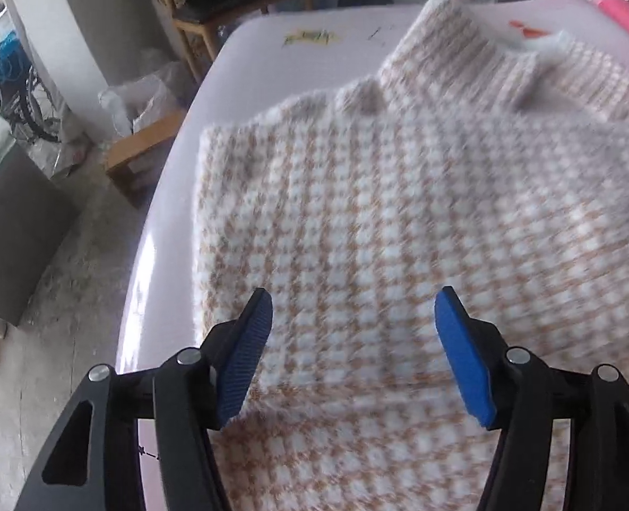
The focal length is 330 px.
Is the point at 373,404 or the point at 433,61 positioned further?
the point at 433,61

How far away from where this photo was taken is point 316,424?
0.124 m

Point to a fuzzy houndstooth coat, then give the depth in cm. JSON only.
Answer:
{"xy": [379, 215], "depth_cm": 16.6}

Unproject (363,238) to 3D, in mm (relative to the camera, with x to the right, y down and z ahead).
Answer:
(25, -8, 161)

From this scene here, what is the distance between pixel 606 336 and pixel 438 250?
0.329 ft

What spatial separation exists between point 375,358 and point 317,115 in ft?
0.542

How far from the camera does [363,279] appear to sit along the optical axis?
0.496ft

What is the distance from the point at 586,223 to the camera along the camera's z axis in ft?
0.439

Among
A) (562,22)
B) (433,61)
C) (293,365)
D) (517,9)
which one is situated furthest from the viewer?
(517,9)

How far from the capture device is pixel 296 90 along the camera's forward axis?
0.263m

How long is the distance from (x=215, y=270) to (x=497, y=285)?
0.451ft

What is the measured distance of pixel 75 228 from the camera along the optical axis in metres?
0.973

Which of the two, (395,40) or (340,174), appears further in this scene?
(395,40)

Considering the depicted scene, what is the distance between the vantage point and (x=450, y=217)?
158mm

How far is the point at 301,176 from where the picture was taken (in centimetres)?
18.6

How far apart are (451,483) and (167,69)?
147.1 centimetres

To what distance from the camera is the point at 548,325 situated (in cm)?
11.9

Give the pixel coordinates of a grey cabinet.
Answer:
(8, 236)

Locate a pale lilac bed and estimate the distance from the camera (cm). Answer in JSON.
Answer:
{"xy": [257, 51], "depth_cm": 31.8}

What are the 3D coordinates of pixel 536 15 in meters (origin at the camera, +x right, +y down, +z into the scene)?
(0.298, -0.323, 0.276)
